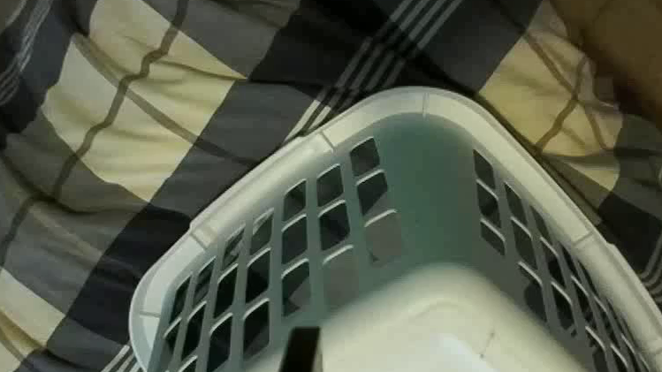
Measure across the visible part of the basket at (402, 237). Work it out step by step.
Physical size: about 46.5 cm
Edge pixels: (138, 285), (647, 295)
Size in pixels = sqrt((647 - 138)^2 + (295 - 285)^2) = 509 px
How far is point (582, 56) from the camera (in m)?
0.66
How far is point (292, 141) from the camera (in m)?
0.54
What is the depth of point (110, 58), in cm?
54.6
